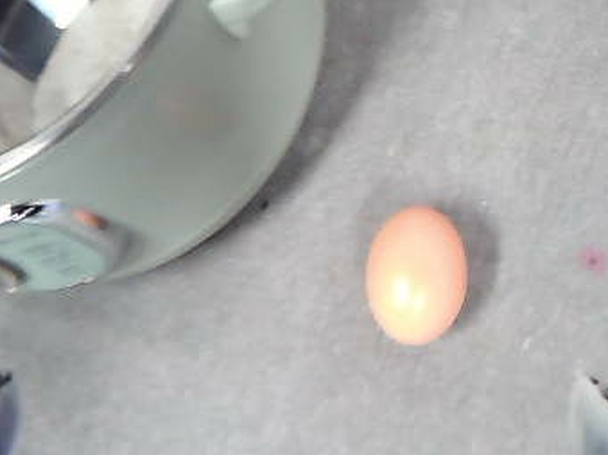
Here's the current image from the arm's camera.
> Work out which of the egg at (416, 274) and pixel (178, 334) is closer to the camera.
the egg at (416, 274)
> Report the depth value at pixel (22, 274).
34.4 centimeters
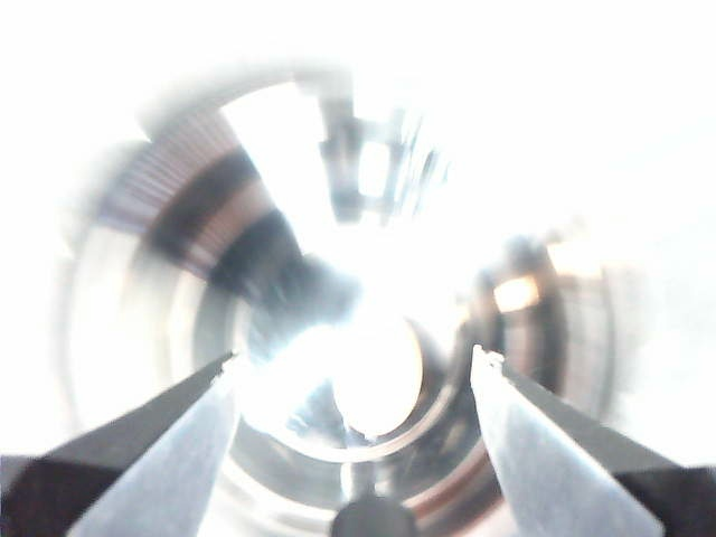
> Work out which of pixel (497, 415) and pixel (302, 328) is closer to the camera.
pixel (497, 415)
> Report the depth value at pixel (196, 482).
10.0 centimeters
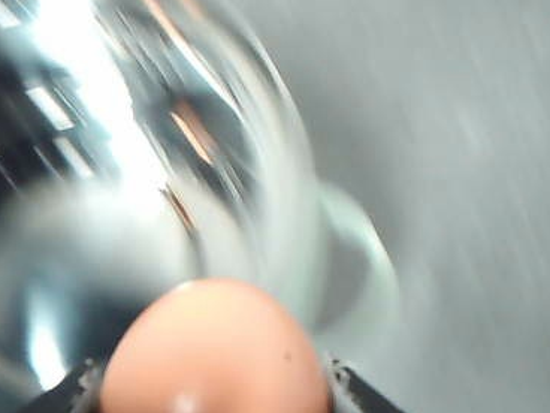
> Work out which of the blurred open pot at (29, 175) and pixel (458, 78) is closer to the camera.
the blurred open pot at (29, 175)
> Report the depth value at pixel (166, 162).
34.7 centimeters
